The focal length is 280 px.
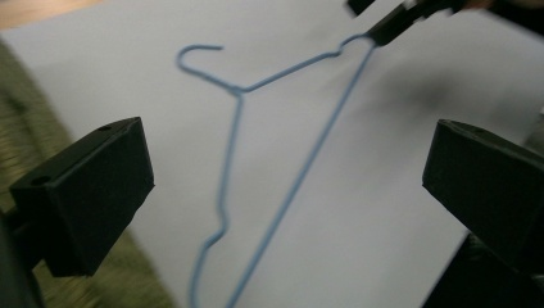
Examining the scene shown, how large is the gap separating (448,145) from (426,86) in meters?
0.33

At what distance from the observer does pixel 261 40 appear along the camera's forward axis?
367 mm

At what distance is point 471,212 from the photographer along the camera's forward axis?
0.07m

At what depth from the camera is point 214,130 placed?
27.6 centimetres

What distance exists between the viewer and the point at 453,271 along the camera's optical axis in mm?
244

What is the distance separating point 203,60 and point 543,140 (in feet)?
1.36

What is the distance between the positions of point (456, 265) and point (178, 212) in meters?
0.24

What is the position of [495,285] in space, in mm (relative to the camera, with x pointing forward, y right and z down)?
(246, 201, 118)

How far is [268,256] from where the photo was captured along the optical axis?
216 millimetres

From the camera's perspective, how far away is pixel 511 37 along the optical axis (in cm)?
44.6

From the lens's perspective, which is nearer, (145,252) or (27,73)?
(145,252)

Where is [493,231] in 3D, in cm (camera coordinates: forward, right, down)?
(6.7, 5.4, 1.9)

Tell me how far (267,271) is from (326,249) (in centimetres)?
5.1

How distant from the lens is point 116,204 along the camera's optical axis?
2.81 inches

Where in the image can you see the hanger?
[238,93]

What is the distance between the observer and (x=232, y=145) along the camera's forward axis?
26.9 centimetres

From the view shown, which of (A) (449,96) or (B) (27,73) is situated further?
(A) (449,96)

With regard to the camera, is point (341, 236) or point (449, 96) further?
point (449, 96)
